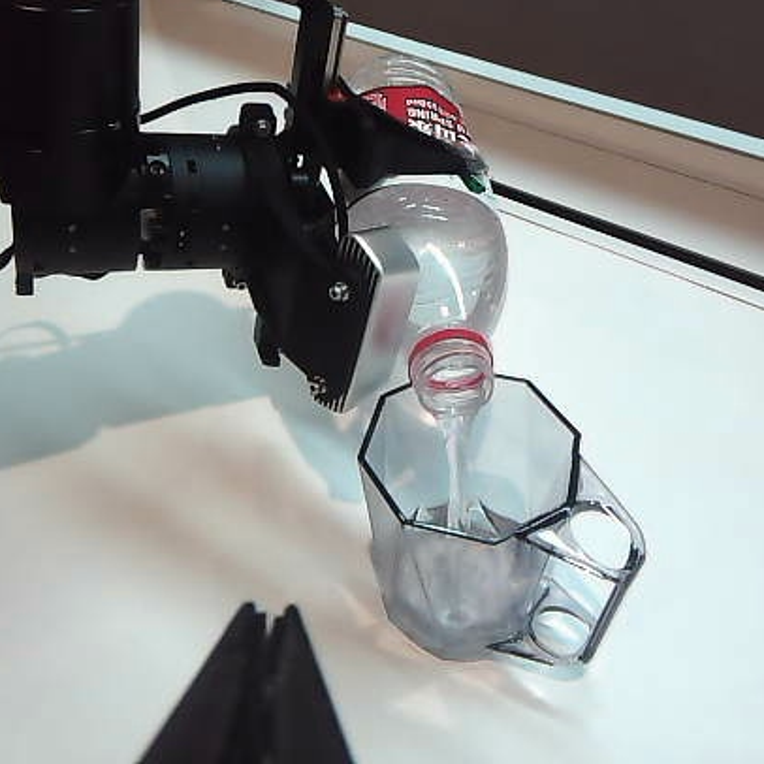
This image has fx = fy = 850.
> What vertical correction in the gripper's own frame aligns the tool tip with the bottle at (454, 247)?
59 millimetres down
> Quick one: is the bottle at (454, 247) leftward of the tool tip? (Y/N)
N
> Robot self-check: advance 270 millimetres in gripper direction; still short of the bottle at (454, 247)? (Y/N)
N
